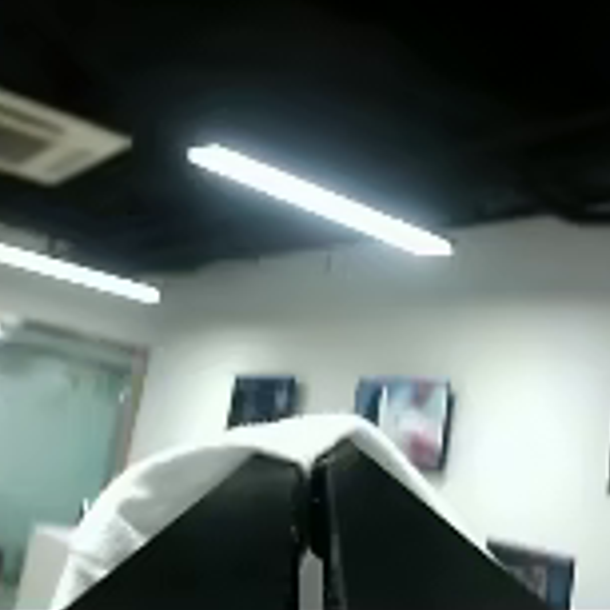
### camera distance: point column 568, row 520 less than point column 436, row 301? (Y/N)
Y.

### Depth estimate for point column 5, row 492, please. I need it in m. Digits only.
6.15

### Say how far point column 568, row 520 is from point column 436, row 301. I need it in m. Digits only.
1.35

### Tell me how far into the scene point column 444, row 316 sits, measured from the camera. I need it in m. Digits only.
4.76

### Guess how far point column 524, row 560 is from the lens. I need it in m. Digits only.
3.26

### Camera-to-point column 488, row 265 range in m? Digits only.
4.66

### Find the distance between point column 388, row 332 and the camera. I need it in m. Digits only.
5.03

